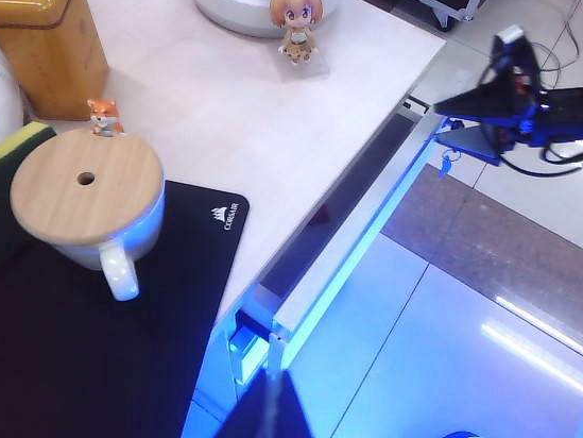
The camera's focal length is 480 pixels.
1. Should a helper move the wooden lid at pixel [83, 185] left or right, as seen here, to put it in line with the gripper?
right
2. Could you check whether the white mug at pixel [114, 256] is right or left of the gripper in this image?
left
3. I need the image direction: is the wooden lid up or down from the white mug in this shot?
up
